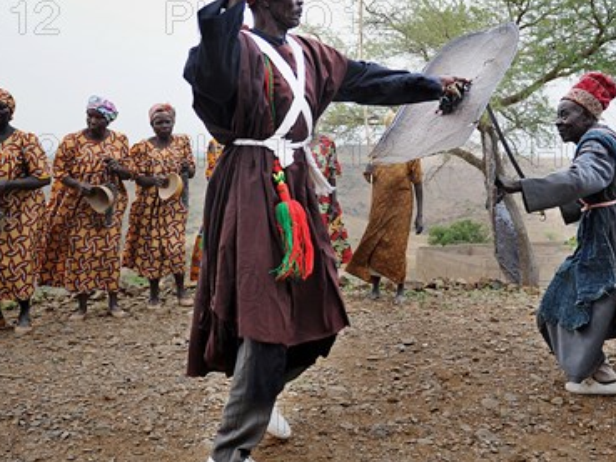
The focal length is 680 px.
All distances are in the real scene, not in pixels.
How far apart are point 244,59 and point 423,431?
2068 mm

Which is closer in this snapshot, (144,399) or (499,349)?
(144,399)

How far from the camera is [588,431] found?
344 cm

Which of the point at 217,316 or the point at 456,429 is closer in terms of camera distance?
the point at 217,316

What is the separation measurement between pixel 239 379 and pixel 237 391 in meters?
0.05

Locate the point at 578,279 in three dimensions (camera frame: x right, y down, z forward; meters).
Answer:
(1.54, 0.27, 3.80)

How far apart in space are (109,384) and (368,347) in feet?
5.95

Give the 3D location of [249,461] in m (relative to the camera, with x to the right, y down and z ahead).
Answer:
(-0.25, 0.98, 2.94)

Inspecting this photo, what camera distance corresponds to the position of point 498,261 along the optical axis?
1172 cm

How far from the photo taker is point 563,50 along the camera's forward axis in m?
10.8

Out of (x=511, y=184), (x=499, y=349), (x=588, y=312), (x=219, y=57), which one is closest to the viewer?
(x=219, y=57)

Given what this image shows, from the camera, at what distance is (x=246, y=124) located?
9.12 feet

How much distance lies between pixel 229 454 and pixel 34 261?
12.0 ft

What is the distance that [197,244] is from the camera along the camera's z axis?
6.32 m

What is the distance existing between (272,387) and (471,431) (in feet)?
4.02

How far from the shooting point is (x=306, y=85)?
292cm

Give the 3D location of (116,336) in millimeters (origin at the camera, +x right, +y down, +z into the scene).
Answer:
(-1584, 864, 5687)

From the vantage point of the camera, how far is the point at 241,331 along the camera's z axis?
2.72 meters

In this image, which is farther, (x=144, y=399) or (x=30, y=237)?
(x=30, y=237)

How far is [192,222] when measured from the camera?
18.2m

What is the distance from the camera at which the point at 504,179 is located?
319cm

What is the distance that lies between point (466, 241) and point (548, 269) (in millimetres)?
2388

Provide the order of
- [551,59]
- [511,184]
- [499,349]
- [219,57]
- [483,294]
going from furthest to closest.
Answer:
[551,59], [483,294], [499,349], [511,184], [219,57]
